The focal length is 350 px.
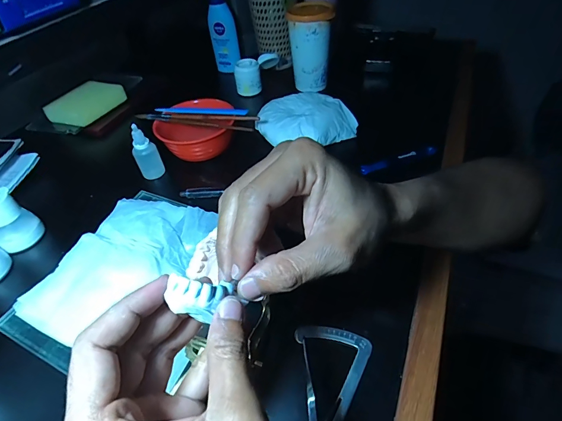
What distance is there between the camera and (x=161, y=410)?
0.180m

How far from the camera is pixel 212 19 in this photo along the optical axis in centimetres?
62.5

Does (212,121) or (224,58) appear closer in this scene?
(212,121)

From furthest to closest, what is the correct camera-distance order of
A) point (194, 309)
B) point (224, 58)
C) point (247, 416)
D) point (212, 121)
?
1. point (224, 58)
2. point (212, 121)
3. point (194, 309)
4. point (247, 416)

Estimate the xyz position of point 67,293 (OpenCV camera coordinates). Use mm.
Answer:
(-201, 78, 328)

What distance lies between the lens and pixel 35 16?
14.72 inches

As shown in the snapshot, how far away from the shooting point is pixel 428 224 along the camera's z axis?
264mm

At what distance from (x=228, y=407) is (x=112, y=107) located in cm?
56.6

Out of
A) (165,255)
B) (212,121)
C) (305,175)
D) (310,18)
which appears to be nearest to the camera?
(305,175)

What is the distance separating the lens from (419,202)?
0.816ft

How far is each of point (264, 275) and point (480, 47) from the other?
0.874 metres

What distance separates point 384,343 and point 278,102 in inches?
14.43

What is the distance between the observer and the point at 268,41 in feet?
2.117

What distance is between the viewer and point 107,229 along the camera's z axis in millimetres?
382

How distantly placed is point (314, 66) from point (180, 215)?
34.5 centimetres

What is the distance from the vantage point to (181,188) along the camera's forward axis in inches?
20.84

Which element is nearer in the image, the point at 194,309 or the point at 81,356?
the point at 81,356

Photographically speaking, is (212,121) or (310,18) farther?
(310,18)

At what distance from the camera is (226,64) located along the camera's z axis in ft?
2.211

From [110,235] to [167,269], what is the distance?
87mm

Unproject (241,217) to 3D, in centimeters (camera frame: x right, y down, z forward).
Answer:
(-2.2, 0.4, 19.3)

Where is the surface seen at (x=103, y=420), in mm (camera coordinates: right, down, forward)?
(-72, 85, 142)

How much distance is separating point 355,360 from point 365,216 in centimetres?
13.7
